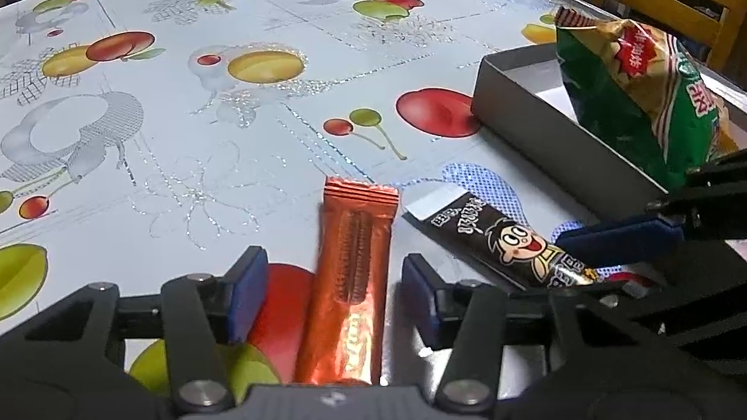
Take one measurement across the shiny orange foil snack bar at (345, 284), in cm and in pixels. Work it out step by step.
Actual size ≈ 2.6 cm
Edges: (314, 279), (386, 291)
Apparent size = √((386 − 314)² + (291 − 279)²) = 73 px
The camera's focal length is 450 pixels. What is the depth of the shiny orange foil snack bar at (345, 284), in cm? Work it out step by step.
Distance = focal length × actual size / apparent size = 450 × 2.6 / 73 = 16.0 cm
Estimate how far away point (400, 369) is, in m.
0.141
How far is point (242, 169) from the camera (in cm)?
22.1
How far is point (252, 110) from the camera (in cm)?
26.5
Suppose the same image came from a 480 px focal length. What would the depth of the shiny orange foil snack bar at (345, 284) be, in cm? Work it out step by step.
Distance = focal length × actual size / apparent size = 480 × 2.6 / 73 = 17.1 cm
